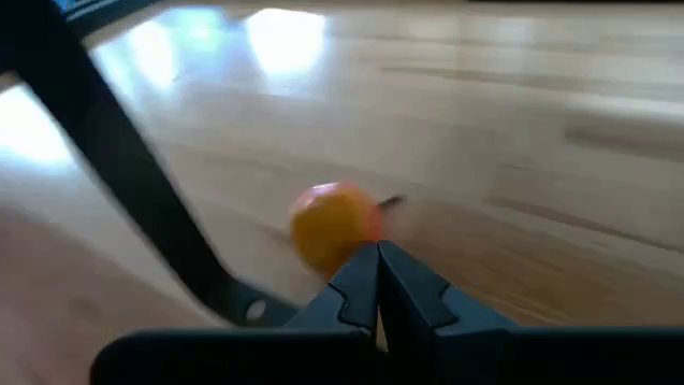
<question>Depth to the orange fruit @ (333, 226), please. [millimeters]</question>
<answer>117</answer>
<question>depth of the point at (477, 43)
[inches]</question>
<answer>9.3</answer>
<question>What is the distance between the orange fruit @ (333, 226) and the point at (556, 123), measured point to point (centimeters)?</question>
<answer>12.3</answer>
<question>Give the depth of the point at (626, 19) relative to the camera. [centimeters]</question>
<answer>22.1</answer>
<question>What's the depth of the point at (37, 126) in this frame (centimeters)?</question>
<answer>27.4</answer>
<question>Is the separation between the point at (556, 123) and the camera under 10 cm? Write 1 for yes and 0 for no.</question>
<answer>0</answer>
